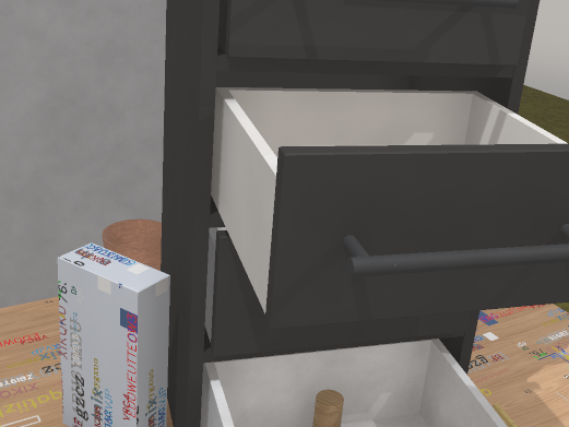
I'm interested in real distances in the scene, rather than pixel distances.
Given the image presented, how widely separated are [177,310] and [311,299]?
27.8 cm

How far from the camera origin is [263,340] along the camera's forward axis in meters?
0.633

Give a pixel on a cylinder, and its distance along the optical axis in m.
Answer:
[327,418], 0.702 m

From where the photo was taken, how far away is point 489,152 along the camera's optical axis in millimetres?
435

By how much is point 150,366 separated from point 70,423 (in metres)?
0.122

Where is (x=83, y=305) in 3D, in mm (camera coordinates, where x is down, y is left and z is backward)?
(78, 170, -677)

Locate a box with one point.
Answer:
[114, 350]

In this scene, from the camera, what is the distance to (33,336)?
0.874 m

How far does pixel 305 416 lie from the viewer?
73.2 cm

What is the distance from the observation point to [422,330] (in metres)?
0.673

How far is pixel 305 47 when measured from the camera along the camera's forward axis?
54.0 centimetres

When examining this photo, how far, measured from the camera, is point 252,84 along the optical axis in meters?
0.754

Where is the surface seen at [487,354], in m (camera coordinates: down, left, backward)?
(0.165, -0.237, -0.899)

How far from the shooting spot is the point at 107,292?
65.4 centimetres
